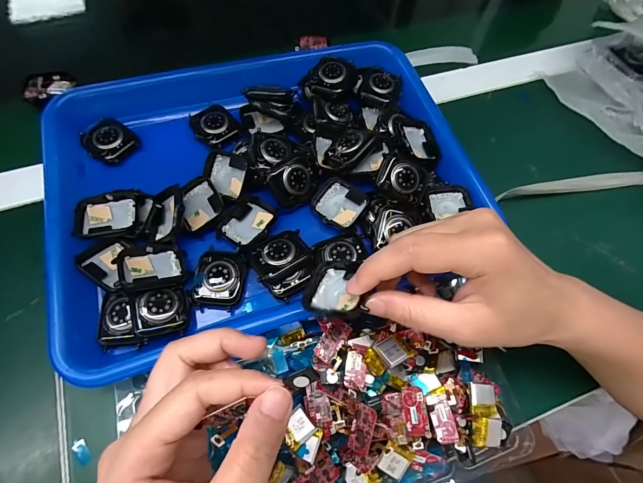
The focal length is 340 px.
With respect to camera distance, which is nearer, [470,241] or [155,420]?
[155,420]

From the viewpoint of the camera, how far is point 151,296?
0.232m

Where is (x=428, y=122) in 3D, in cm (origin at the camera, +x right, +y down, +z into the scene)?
(9.8, -11.0, 31.6)

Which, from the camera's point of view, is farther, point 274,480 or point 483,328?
point 274,480

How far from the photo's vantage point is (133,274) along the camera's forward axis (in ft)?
0.774

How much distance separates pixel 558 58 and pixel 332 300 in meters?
0.400

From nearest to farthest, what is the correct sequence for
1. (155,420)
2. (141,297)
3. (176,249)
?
(155,420) → (141,297) → (176,249)

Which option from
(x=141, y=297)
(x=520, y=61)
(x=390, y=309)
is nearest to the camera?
(x=390, y=309)

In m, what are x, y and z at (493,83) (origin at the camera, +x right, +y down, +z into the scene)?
(0.192, -0.177, 0.383)

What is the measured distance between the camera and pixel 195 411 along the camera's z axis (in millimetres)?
143

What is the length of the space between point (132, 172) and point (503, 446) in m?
0.356

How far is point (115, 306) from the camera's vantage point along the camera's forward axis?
235 millimetres

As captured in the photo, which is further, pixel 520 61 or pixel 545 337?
pixel 520 61

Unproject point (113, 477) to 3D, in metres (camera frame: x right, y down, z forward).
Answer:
(-0.080, 0.090, 0.131)

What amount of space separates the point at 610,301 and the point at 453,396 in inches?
4.57

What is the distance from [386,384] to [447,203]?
5.95 inches

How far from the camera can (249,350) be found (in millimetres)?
168

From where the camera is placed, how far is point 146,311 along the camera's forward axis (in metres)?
0.228

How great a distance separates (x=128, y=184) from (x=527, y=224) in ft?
1.168

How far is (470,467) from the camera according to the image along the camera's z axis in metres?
0.224

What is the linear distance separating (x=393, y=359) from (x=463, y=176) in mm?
165

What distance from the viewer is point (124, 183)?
0.290 m

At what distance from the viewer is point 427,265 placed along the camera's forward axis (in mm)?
172
